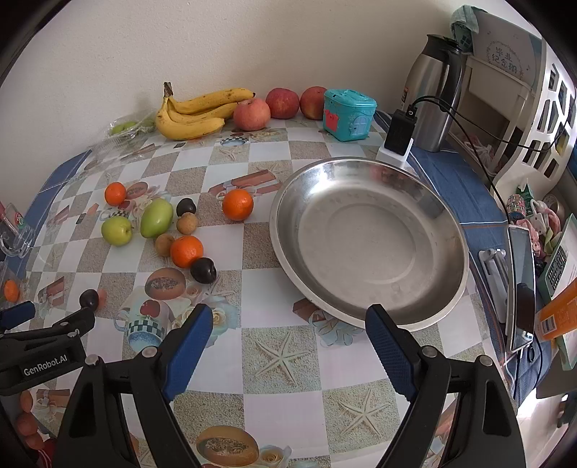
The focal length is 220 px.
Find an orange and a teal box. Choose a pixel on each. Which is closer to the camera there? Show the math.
Orange: pixel (237, 203), depth ≈ 23.2 cm
Teal box: pixel (349, 111), depth ≈ 30.5 cm
Comparison: 23.2 < 30.5
Closer: orange
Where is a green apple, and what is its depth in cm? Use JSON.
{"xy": [117, 228], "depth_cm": 21.4}
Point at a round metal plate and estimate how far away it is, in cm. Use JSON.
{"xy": [359, 234], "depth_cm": 24.5}
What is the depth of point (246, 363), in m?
0.169
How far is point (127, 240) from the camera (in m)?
0.229
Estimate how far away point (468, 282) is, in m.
0.205
